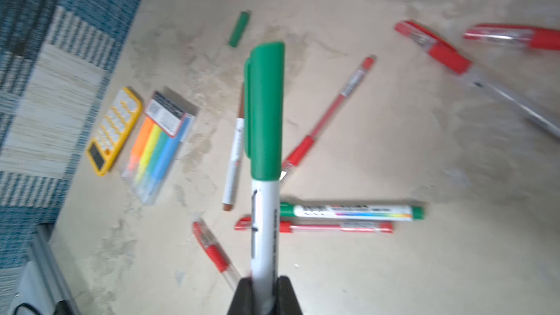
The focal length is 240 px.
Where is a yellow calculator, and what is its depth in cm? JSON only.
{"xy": [109, 136], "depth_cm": 43.2}
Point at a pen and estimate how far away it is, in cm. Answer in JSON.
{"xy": [469, 72], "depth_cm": 18.6}
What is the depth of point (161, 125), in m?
0.353
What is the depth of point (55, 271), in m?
0.478
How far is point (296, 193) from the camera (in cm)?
24.3
